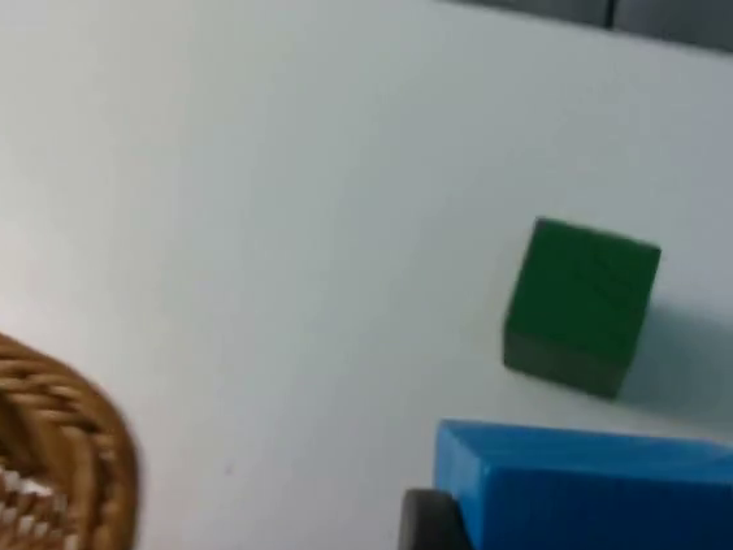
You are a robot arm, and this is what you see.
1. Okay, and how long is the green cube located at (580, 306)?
around 3 inches
